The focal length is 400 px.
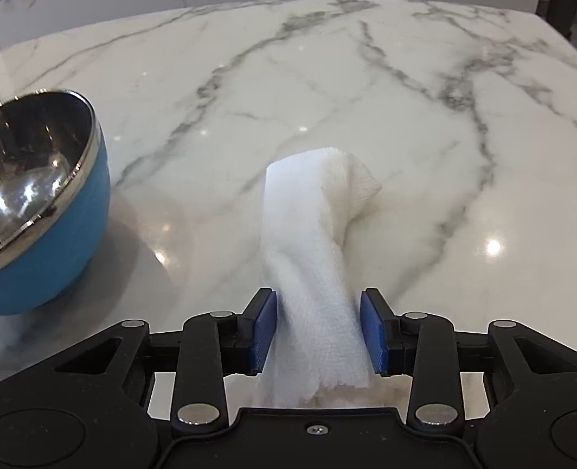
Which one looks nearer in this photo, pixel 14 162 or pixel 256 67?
pixel 14 162

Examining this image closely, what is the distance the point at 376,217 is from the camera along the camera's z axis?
217 mm

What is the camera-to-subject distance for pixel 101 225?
0.178 meters

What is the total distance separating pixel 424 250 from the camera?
0.660 ft

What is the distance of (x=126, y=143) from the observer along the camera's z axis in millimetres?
271

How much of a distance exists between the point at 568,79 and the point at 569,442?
0.398 m

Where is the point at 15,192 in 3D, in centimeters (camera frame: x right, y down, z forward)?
(-16.1, -2.1, 19.9)

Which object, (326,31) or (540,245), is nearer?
(540,245)

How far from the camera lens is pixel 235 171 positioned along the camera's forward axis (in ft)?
0.806

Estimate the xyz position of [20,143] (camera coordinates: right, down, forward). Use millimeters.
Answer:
(-161, -50, 200)

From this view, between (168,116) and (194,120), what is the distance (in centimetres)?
2.3

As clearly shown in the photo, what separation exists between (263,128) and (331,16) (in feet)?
0.697

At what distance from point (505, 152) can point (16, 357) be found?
1.062 feet

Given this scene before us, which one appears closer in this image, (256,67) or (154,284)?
(154,284)

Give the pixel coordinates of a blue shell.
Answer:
[29,204]

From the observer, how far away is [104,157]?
0.577ft

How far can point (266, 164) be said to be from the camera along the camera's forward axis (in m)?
0.248

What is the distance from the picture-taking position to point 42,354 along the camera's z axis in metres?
0.174

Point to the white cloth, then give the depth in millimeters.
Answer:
(321, 248), 146 millimeters
